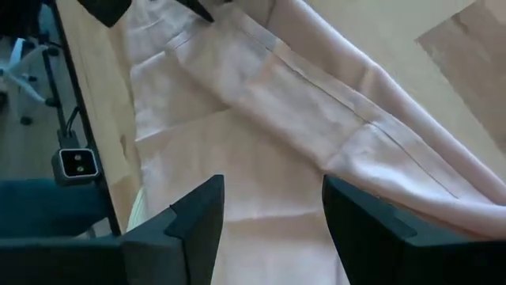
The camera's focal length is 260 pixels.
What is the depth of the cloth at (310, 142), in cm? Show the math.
Real size ~ 34.1 cm
Edges: (137, 142), (457, 142)
Size in the image = 457 - 137 = 320 px
Distance from the camera = focal length * real size / size in the image = 260 * 34.1 / 320 = 27.7 cm
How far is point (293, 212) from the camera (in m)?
0.237
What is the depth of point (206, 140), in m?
0.288
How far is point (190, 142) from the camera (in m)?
0.299
